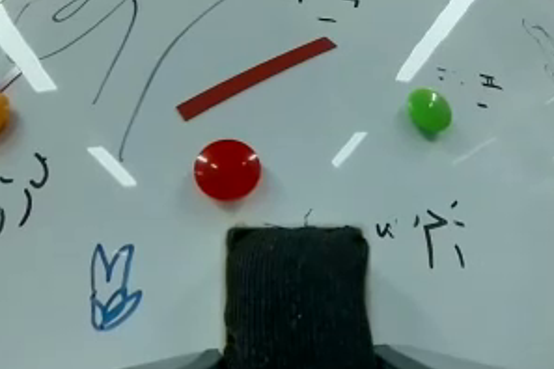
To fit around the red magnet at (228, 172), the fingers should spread 1.2in.
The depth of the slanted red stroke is 5.7in.
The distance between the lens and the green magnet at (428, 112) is 5.9in.
